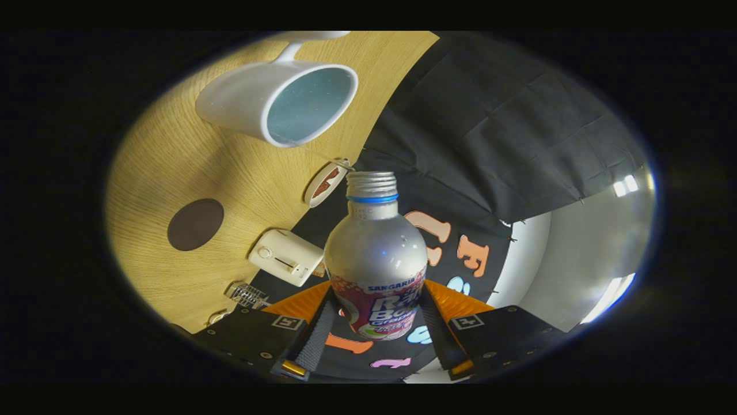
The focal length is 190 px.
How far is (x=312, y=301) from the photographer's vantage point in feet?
0.35

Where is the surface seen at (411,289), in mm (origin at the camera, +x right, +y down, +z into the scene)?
(22, 50, 103)

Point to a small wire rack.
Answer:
[248, 295]

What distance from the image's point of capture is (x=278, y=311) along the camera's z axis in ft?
0.29

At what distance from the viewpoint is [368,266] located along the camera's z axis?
9.1 centimetres

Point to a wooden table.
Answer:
(173, 160)

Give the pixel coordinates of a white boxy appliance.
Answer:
[285,257]

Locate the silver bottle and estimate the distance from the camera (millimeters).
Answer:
[375, 254], 92 millimeters

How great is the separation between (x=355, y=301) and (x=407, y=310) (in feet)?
0.13

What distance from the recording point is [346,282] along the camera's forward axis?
0.10m

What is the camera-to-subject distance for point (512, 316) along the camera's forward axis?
0.206 ft

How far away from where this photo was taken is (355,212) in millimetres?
100

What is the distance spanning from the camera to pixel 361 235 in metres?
0.10

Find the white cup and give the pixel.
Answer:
[277,103]

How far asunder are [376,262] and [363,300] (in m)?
0.03

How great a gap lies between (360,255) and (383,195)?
0.04 m

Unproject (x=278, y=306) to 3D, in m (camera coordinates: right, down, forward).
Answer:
(-0.060, 0.065, 0.093)

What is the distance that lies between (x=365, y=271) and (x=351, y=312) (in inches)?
1.95

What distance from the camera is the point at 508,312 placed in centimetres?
6.7
